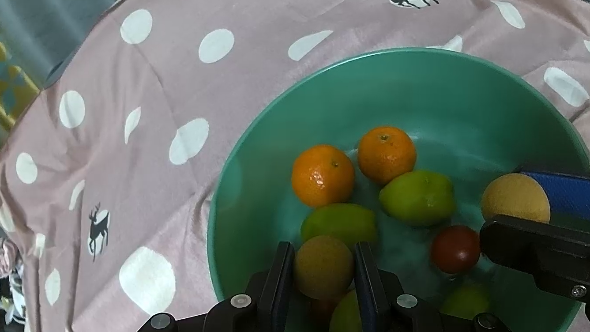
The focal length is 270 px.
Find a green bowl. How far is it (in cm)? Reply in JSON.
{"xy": [475, 121], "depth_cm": 17.5}
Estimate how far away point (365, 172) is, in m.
0.191
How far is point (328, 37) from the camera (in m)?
0.317
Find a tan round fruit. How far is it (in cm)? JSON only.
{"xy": [323, 273], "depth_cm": 10.3}
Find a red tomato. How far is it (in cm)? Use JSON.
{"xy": [455, 251], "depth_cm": 14.0}
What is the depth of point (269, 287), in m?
0.087
